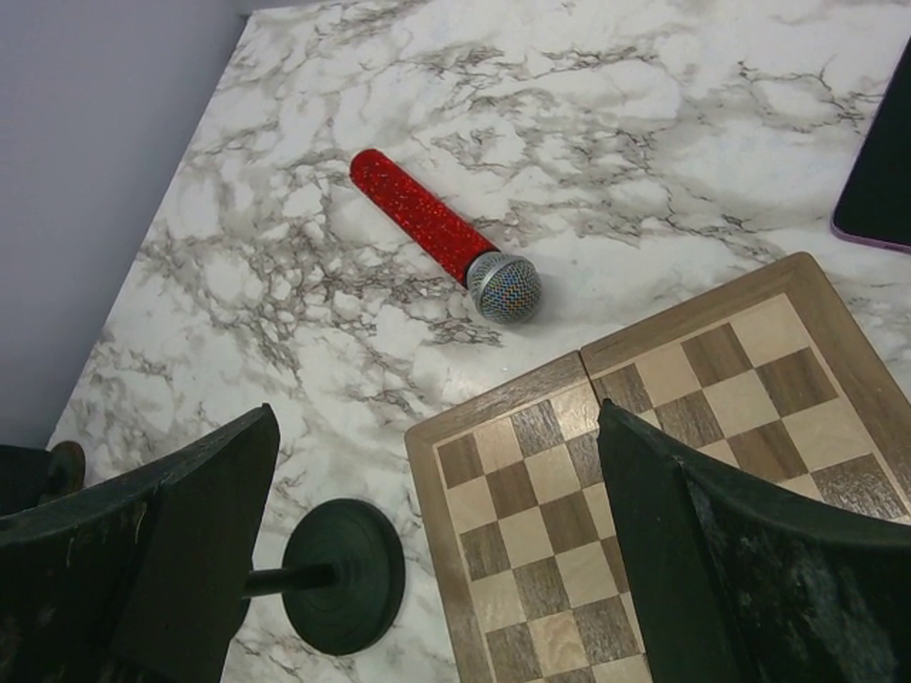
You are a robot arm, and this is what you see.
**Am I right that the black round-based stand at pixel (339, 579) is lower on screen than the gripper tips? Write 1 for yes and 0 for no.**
1.

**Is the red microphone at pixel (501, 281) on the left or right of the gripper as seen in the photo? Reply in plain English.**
The answer is right.

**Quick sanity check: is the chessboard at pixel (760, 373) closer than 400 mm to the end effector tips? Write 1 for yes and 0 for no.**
1

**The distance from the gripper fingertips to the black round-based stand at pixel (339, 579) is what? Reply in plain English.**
Roughly 314 mm.

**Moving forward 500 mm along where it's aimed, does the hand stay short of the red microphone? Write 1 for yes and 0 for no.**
0

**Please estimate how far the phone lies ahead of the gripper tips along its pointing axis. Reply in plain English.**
I'd say 182 mm.

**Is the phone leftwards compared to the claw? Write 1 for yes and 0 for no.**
0

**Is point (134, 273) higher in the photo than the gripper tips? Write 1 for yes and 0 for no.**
1.

